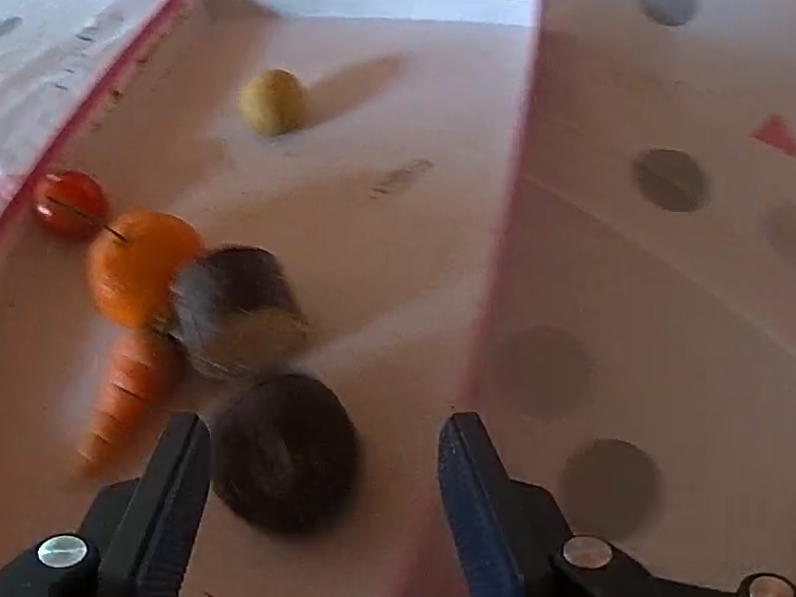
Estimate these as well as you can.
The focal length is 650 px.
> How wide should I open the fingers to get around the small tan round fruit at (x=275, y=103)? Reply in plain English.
About 2.7cm, judging by the image.
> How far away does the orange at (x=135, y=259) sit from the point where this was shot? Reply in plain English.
It's about 20.0cm away.
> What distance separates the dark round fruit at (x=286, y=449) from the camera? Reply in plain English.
It's about 16.2cm away.
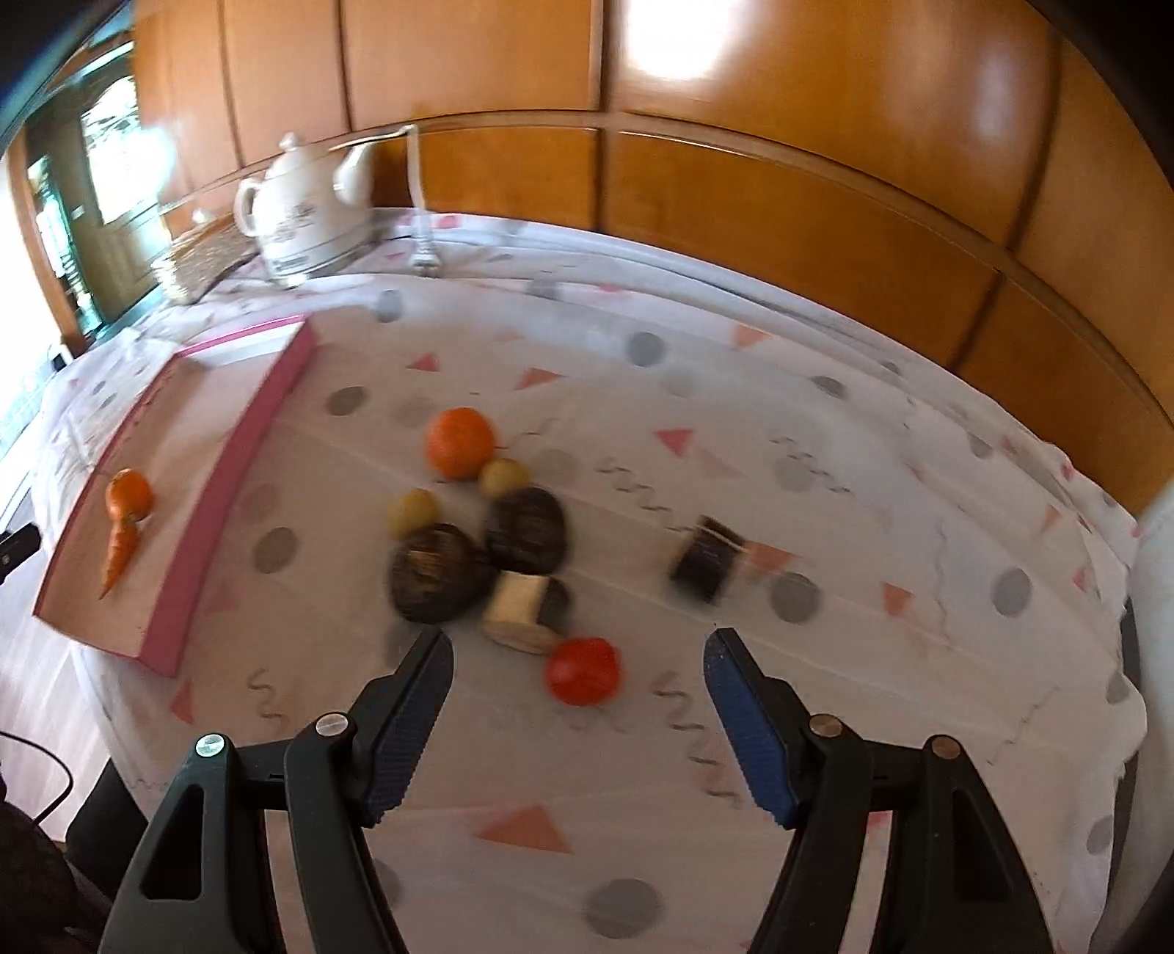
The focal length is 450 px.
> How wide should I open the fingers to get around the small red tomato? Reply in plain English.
About 3.0cm, judging by the image.
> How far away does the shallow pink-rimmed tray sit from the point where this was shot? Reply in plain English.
It's about 26.5cm away.
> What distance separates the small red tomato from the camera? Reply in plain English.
It's about 16.8cm away.
